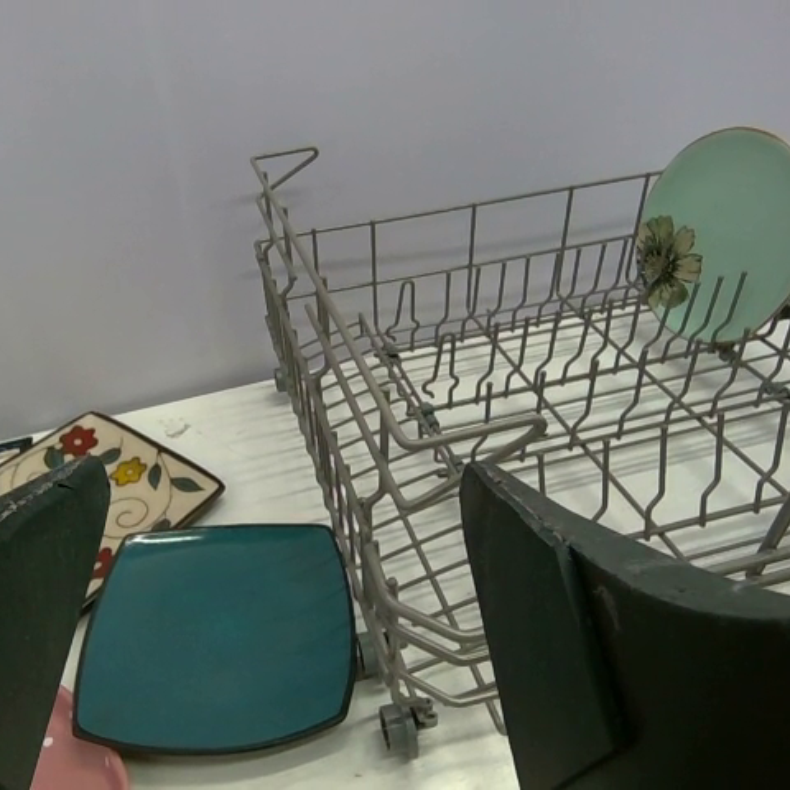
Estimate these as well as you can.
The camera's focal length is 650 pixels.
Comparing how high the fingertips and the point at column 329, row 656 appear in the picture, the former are higher.
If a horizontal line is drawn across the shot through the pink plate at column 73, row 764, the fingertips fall above it.
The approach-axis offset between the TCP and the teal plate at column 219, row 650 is 6 cm.
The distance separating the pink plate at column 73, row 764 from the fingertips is 35 cm.
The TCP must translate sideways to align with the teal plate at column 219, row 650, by 5 cm to the left.
